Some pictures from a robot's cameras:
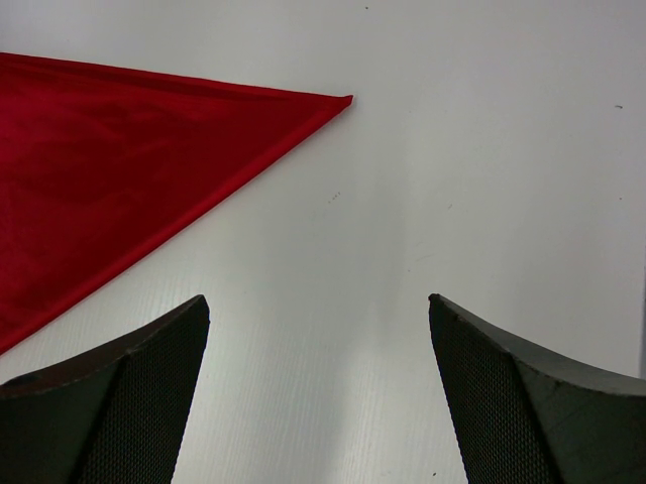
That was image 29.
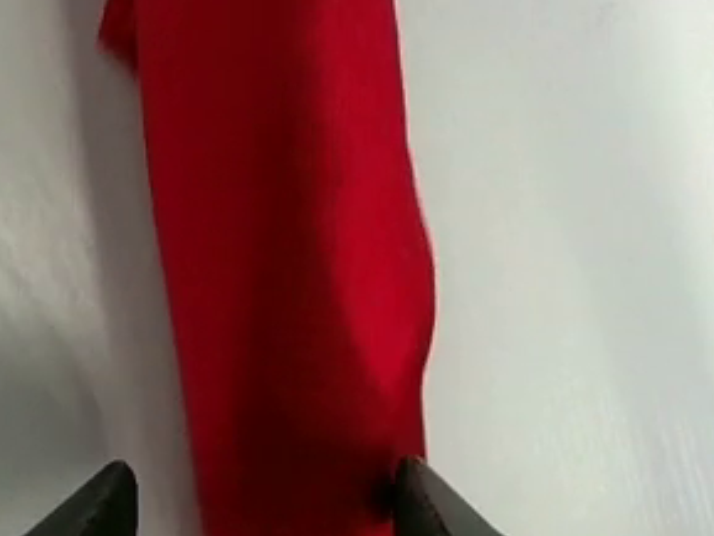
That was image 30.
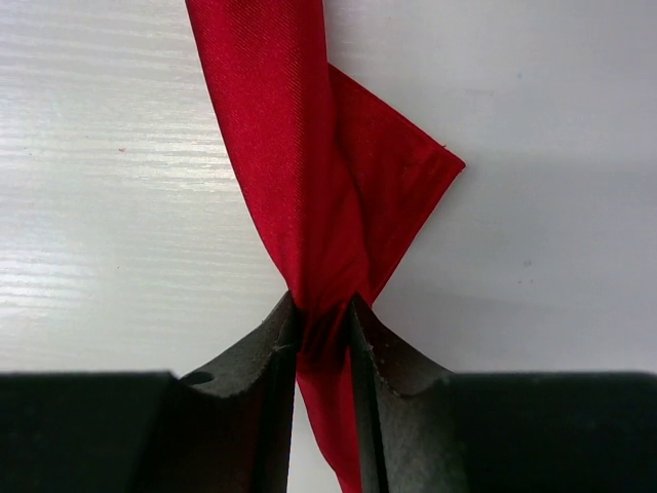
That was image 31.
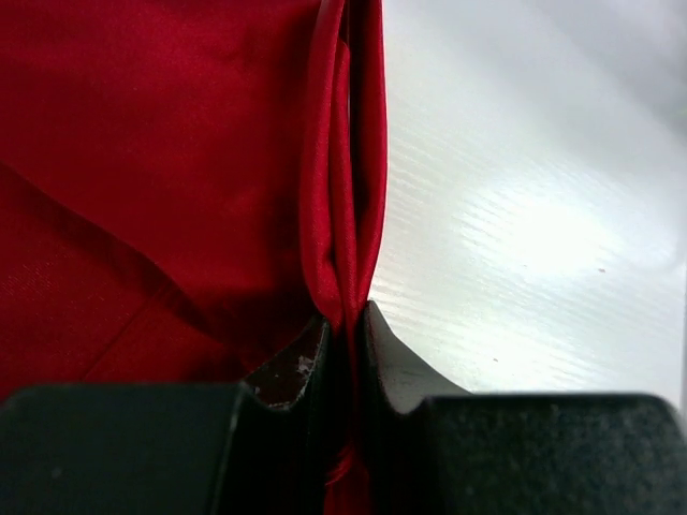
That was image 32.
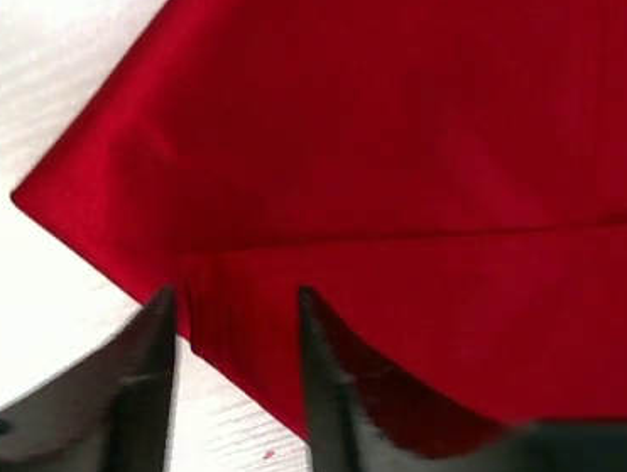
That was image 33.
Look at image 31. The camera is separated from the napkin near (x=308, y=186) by 5.1 in.
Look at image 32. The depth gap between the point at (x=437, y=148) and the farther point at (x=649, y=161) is 3.5 in.
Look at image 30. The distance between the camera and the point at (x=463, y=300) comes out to 7.9 in.
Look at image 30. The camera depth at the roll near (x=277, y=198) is 5.9 in.
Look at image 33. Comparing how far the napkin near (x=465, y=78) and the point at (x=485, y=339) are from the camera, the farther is the point at (x=485, y=339).
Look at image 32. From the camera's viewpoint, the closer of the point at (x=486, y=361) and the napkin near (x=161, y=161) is the napkin near (x=161, y=161).
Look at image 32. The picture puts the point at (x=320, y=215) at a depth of 5.3 in.
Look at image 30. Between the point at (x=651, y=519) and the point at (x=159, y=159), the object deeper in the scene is the point at (x=651, y=519).
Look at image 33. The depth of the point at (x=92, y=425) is 2.9 in.
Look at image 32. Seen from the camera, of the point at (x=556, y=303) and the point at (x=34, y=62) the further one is the point at (x=556, y=303).
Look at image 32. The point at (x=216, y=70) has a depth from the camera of 5.7 in.
